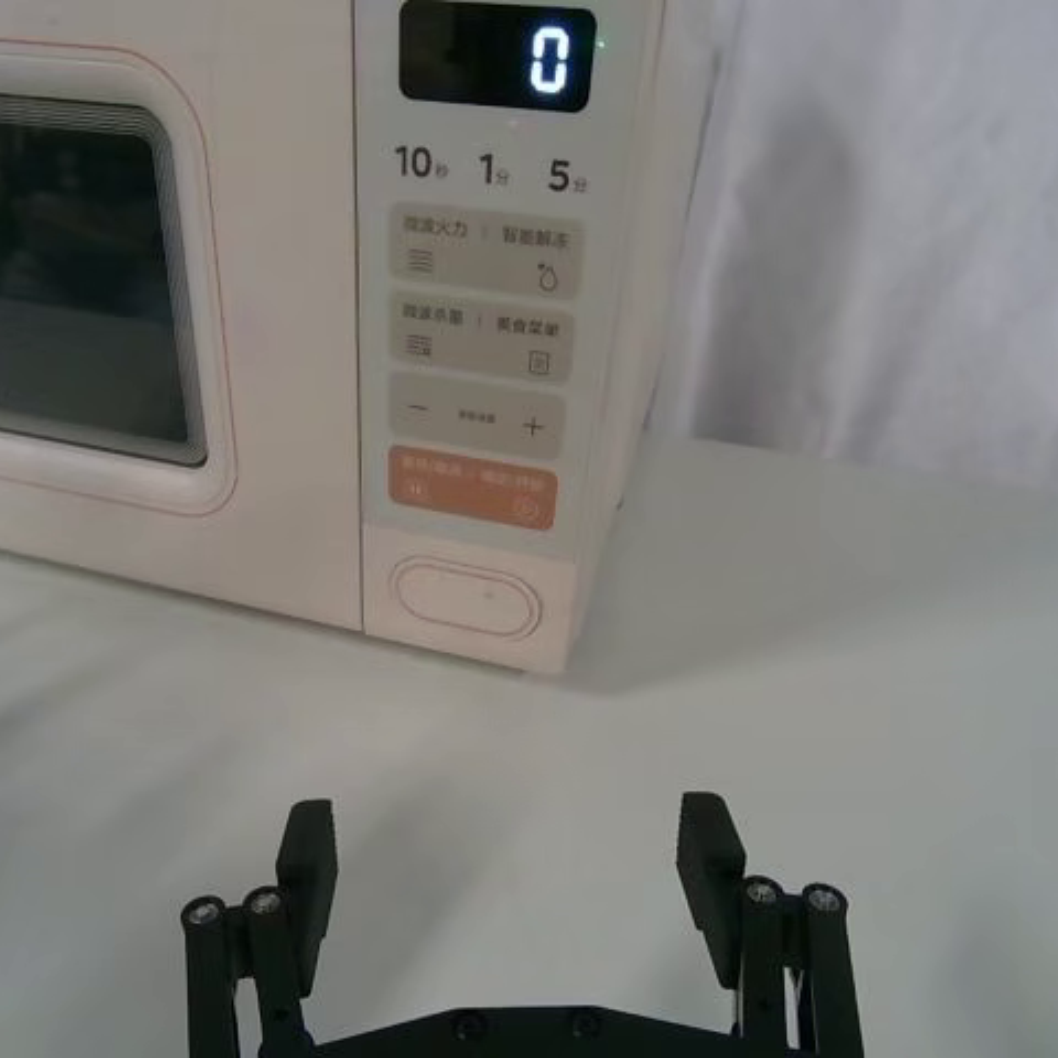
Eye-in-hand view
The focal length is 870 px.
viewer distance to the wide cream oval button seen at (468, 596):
31.9 centimeters
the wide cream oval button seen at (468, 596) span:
5.7 centimeters
